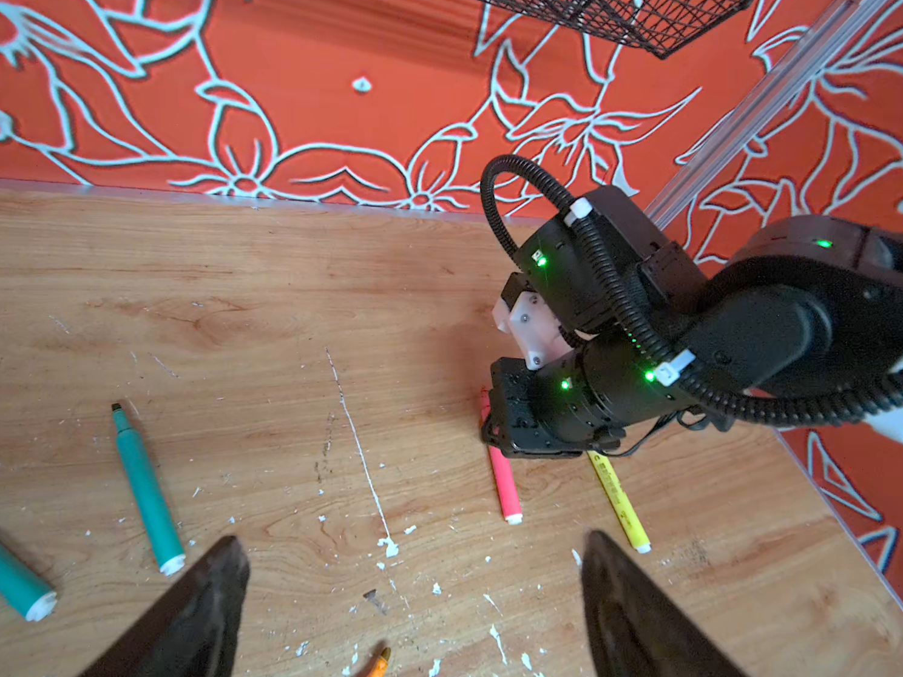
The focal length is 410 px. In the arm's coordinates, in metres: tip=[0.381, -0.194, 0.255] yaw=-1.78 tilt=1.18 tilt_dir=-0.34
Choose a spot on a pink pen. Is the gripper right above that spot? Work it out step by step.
Pink pen: pixel (504, 478)
Spot straight below the gripper: (295, 641)
Error right in the image ≈ 0.164 m
Error up in the image ≈ 0.112 m
Image right, in the arm's axes = (cos(yaw), sin(yaw)) = (cos(-1.78), sin(-1.78)) = (-0.208, -0.978)
Image up, in the arm's axes = (-sin(yaw), cos(yaw)) = (0.978, -0.208)
Move = error right * image right + error up * image up = 0.164 * (-0.208, -0.978) + 0.112 * (0.978, -0.208) = (0.075, -0.184) m
New position = tip + move = (0.381, -0.194) + (0.075, -0.184) = (0.456, -0.378) m
Distance to move = sqrt(0.075^2 + (-0.184)^2) = 0.199 m
Lined up (within 0.02 m)? 0.199 >= 0.02, so no
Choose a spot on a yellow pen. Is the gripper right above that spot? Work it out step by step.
Yellow pen: pixel (622, 501)
Spot straight below the gripper: (295, 641)
Error right in the image ≈ 0.289 m
Error up in the image ≈ 0.104 m
Image right, in the arm's axes = (cos(yaw), sin(yaw)) = (cos(-1.78), sin(-1.78)) = (-0.208, -0.978)
Image up, in the arm's axes = (-sin(yaw), cos(yaw)) = (0.978, -0.208)
Move = error right * image right + error up * image up = 0.289 * (-0.208, -0.978) + 0.104 * (0.978, -0.208) = (0.042, -0.304) m
New position = tip + move = (0.381, -0.194) + (0.042, -0.304) = (0.423, -0.498) m
Distance to move = sqrt(0.042^2 + (-0.304)^2) = 0.307 m
Lined up (within 0.02 m)? 0.307 >= 0.02, so no
